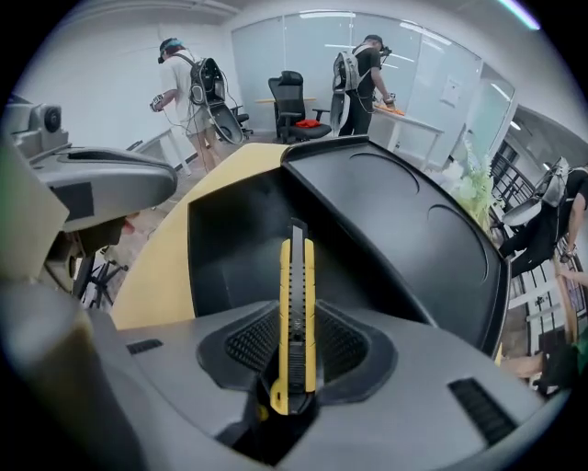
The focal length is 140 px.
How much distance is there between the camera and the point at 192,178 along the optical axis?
1.75 metres

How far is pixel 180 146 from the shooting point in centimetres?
179.1

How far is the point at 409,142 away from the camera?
192.6 centimetres

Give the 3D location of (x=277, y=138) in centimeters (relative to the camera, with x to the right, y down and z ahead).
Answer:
(-38.0, -188.8, 240.9)

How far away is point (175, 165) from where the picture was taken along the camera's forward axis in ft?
5.99

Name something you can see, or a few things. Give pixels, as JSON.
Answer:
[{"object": "utility knife", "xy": [296, 314]}]

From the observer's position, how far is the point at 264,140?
242.5 centimetres

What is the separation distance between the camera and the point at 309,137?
4.292 ft

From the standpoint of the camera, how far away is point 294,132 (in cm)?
132.0

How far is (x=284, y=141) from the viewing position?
85.41 inches
